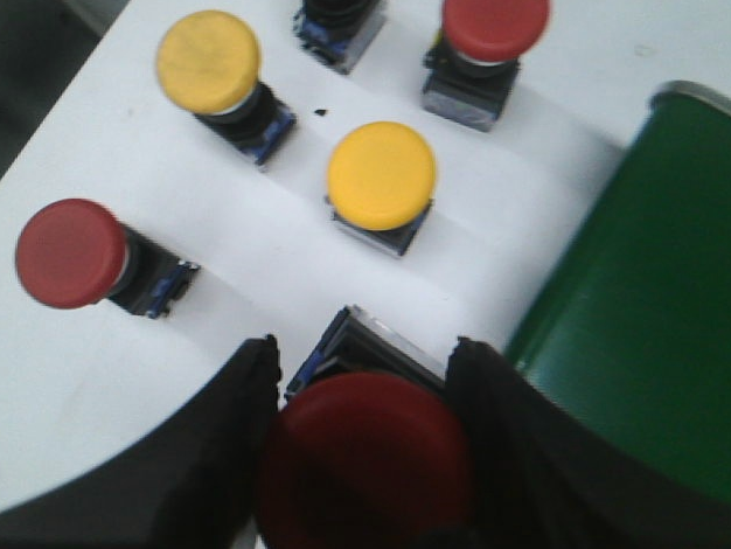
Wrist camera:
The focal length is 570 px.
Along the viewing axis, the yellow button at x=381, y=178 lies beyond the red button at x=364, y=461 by 11.3 cm.
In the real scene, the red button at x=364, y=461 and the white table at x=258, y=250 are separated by 18.7 cm, point to point.
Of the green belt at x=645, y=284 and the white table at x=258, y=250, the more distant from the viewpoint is the white table.
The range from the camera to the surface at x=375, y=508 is 10.0 cm.
